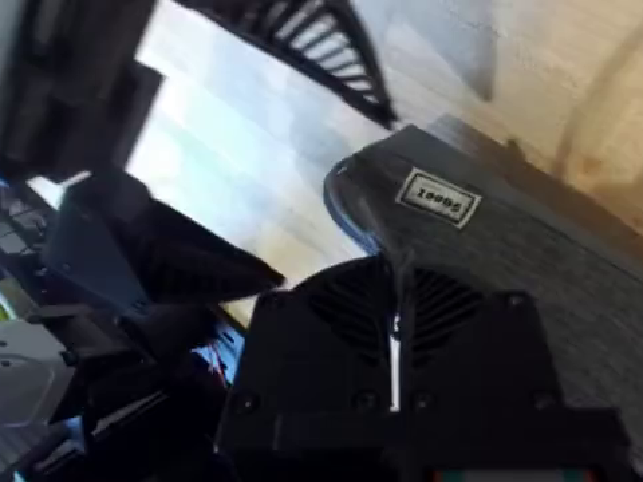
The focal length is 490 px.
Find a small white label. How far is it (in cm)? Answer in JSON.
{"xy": [430, 194], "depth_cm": 22.4}
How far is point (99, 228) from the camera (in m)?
0.21
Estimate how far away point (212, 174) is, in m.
0.42
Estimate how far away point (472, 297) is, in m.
0.15
